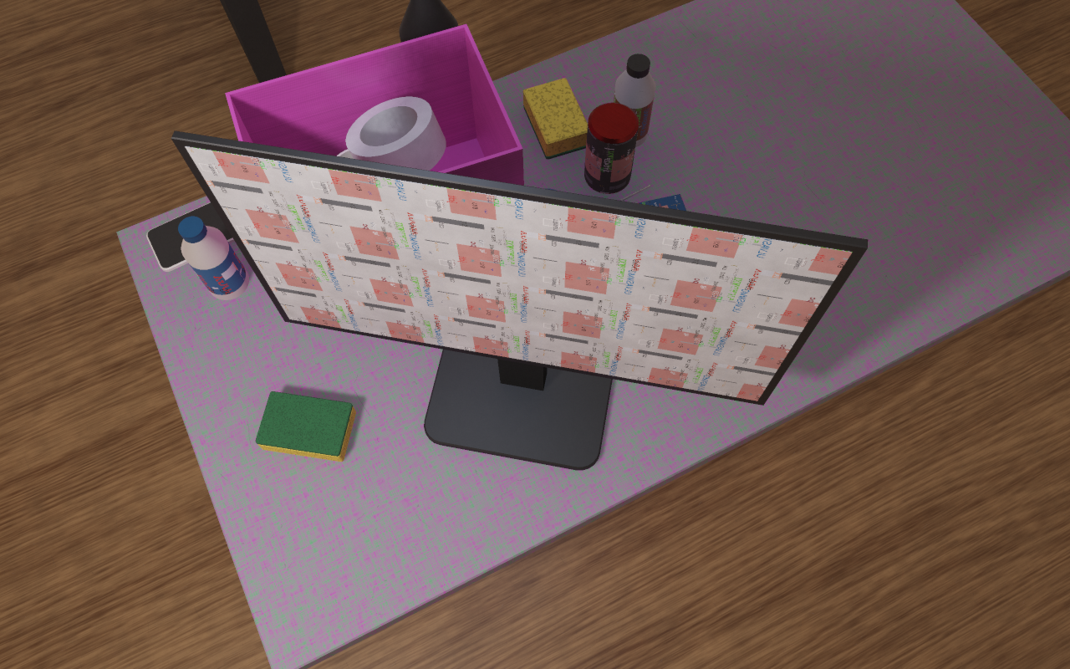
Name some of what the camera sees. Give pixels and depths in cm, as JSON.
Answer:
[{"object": "monitor", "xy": [523, 288], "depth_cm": 82.7}]

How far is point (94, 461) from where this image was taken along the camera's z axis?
6.243ft

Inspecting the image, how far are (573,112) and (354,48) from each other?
1.359 meters

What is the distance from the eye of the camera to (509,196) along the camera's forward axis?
691 millimetres

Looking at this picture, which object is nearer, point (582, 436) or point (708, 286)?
point (708, 286)

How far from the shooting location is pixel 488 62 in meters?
2.363

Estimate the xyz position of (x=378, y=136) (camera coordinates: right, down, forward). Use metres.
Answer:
(-0.199, -0.251, 1.109)

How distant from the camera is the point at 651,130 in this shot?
1.270 m

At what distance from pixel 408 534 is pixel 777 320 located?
0.504 m

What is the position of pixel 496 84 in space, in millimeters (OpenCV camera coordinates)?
(-57, -374, 1308)

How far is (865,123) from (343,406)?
2.770 feet

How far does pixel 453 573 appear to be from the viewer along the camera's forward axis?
1008 mm

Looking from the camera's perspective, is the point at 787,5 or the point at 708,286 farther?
the point at 787,5

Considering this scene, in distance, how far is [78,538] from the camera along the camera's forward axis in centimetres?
183.2

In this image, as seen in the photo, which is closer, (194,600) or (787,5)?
(787,5)

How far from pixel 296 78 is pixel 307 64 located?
1431mm

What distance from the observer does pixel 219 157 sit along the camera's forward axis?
28.38 inches

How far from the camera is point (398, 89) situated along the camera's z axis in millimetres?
1119
